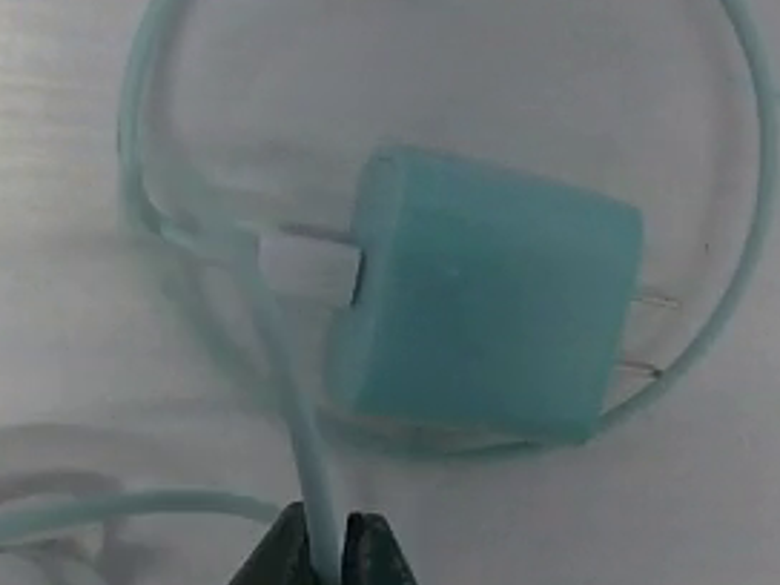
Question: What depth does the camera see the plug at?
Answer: 7.0 inches

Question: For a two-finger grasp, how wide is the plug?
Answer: 1.7 inches

